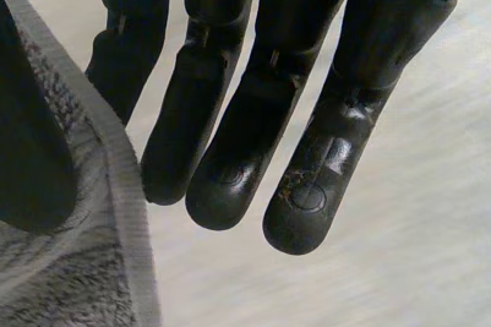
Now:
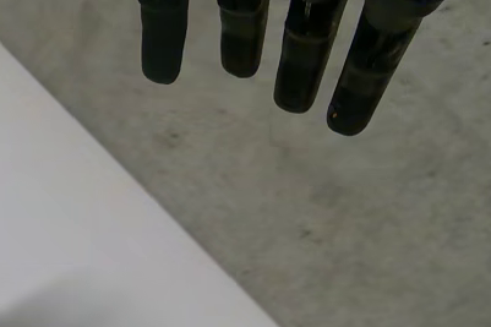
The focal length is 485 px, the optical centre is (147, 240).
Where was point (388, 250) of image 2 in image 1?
out of view
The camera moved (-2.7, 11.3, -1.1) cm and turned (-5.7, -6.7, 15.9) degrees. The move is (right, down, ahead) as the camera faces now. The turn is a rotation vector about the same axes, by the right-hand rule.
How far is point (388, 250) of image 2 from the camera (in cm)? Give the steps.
Match in image 1: out of view, so can't triangulate
Estimated depth ~ 55.4 cm
